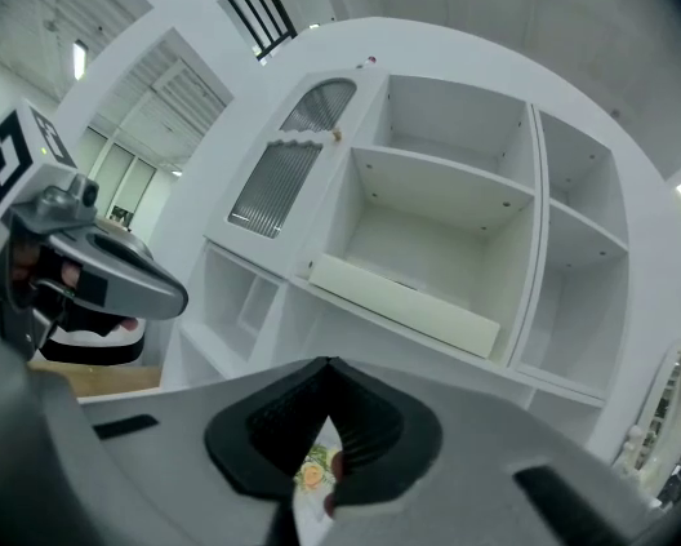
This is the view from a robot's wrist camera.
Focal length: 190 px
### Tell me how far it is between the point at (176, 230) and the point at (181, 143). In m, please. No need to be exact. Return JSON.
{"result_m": 3.13}

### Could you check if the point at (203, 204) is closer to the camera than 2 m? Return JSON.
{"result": true}

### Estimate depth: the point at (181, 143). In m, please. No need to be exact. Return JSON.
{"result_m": 2.41}

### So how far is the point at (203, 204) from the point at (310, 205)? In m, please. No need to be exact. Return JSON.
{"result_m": 0.89}

